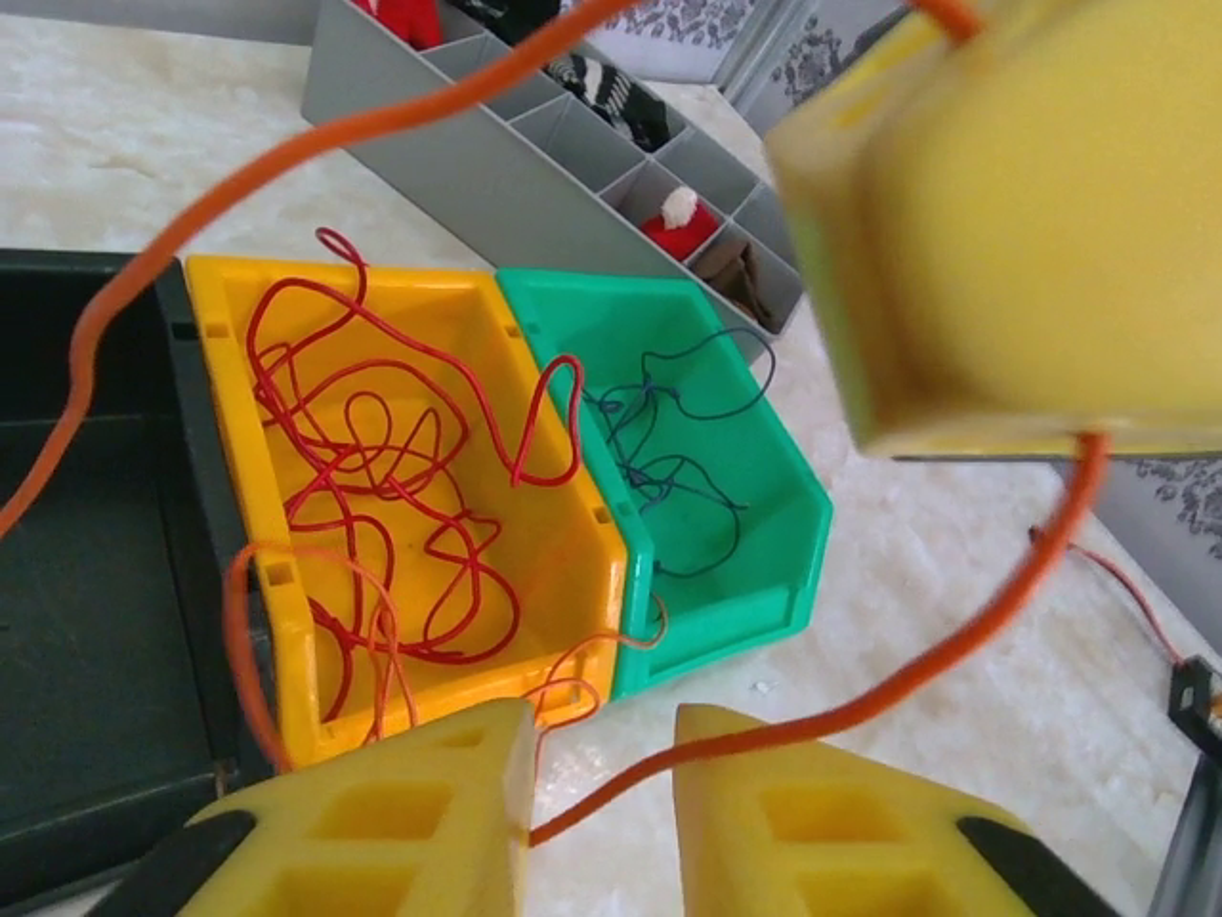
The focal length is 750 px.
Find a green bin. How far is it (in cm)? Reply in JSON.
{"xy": [793, 507], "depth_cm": 35.1}
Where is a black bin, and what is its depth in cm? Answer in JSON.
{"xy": [96, 574], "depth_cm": 25.5}
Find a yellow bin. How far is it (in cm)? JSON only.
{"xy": [233, 436], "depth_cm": 22.4}
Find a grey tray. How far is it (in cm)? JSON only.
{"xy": [478, 182], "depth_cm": 42.1}
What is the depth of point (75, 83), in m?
0.379
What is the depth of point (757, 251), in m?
0.452
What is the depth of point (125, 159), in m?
0.367
